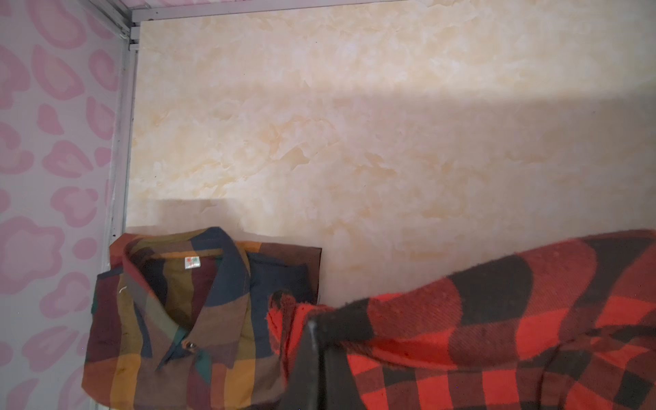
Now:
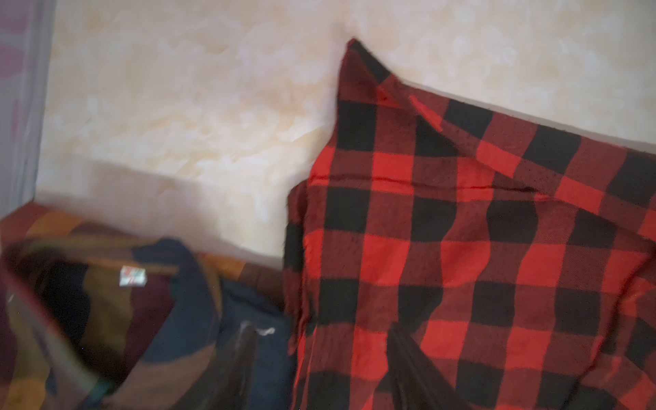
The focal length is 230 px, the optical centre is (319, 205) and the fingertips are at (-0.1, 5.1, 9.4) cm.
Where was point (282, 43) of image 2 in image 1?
[264, 104]
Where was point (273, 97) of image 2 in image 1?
[263, 135]
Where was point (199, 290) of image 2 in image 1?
[234, 258]
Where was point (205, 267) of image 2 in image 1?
[237, 246]
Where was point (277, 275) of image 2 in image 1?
[283, 246]
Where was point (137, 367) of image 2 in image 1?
[202, 311]
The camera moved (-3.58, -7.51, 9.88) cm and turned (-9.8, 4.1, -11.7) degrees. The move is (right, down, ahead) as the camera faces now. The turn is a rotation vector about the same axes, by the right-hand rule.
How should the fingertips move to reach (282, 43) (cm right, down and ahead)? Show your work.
Match in image 1: (264, 104)
Lens distortion: small, but non-square pixels can throw off triangulation
Estimated depth ≈ 20.9 cm
Right of the camera ≈ -3.3 cm
Down from the camera ≈ -13.8 cm
Offset = (right, down, depth) − fingertips = (-3.3, -13.8, 20.9) − (-0.1, 5.1, 9.4) = (-3.2, -18.9, 11.5) cm
If I closed now, would that point be between the fingertips? no
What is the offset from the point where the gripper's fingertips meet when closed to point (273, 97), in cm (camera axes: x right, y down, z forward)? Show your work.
Match in image 1: (263, 135)
Lens distortion: small
With the camera's turn undone = (263, 135) rotated by (9.8, -4.1, 11.7) degrees = (262, 75)
Parallax in y = 75 − 97 = -22 px
Pixels from centre = 75 − 205 = -130 px
Depth = (focal length × move down − pixels from centre × move ahead) / parallax = (230 × (-7.51) − (-130) × 9.88) / (-22) = (-1727.3 − (-1284.4)) / (-22) = -442.9 / (-22) = 20.1 cm
Right of the camera ≈ -4.0 cm
Down from the camera ≈ -8.8 cm
Offset = (right, down, depth) − fingertips = (-4.0, -8.8, 20.1) − (-0.1, 5.1, 9.4) = (-3.9, -13.9, 10.7) cm
If I closed now, would that point be between the fingertips? no
